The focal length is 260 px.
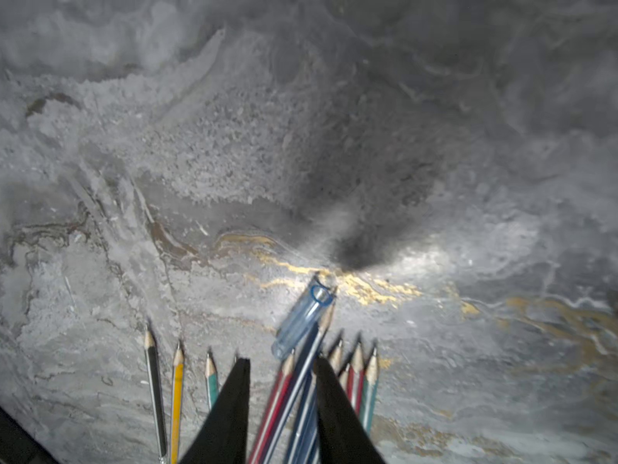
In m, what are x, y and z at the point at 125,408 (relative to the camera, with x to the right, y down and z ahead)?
(-0.167, 0.149, 0.224)

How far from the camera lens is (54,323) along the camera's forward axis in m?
0.19

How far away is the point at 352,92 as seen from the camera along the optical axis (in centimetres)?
8.8

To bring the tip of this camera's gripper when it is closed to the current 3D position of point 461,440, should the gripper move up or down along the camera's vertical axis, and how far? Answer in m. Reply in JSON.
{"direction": "down", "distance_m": 0.052}

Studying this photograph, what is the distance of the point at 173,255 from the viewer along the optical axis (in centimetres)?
13.6

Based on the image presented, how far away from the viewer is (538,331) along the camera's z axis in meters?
0.11

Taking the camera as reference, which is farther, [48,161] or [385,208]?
[48,161]

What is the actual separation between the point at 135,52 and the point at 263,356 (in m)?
0.15

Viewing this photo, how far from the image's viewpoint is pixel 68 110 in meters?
0.11

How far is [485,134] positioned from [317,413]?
0.325ft

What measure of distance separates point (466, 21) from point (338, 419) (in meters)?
0.10

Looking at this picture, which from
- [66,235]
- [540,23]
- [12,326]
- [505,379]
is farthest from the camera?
[12,326]

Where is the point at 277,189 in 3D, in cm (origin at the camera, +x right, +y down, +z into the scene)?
(-1.4, -1.7, 10.8)

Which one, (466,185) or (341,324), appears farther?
(341,324)

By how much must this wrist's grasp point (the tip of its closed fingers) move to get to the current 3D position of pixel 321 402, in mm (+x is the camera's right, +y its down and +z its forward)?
(11, -2, -18)

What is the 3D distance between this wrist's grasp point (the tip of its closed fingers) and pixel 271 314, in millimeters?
44

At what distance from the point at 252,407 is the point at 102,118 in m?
0.18

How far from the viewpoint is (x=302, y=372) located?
14.6cm

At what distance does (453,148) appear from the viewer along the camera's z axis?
89 mm

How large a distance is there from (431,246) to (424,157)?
32 millimetres

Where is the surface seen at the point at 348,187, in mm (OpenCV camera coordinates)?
(15, -16, 101)

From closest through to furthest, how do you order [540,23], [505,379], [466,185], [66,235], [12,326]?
[540,23] < [466,185] < [505,379] < [66,235] < [12,326]

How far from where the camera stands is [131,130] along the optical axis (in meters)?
0.11

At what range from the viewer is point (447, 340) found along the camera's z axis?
121 mm

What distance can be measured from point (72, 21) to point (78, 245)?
114mm

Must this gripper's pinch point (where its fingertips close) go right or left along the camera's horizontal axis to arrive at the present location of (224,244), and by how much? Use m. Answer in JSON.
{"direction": "left", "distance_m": 0.034}

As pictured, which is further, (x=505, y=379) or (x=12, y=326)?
(x=12, y=326)
